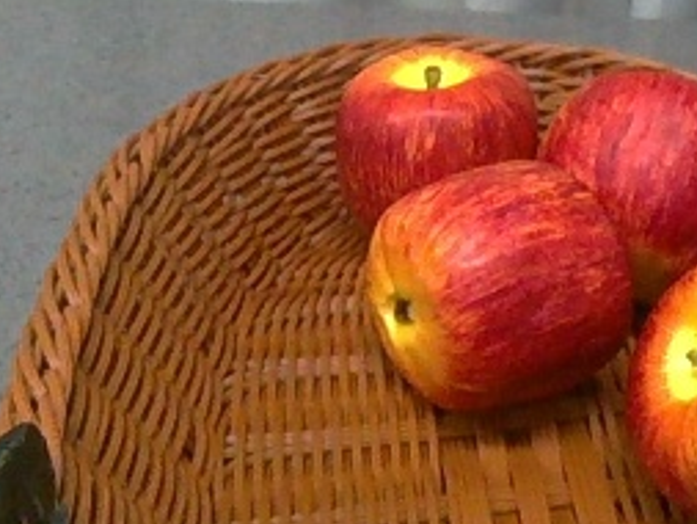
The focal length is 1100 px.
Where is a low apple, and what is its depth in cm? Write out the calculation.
Pixel: (431, 111)
Edge pixels: (336, 158), (523, 78)
Size in the image = sqrt((523 - 336)^2 + (158 - 78)^2) = 203 px
Physical size ≈ 6.6 cm
Distance = focal length * physical size / size in the image = 1100 * 6.6 / 203 = 35.8 cm
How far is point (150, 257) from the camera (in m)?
0.32
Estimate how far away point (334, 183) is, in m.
0.40
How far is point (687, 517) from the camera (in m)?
0.28
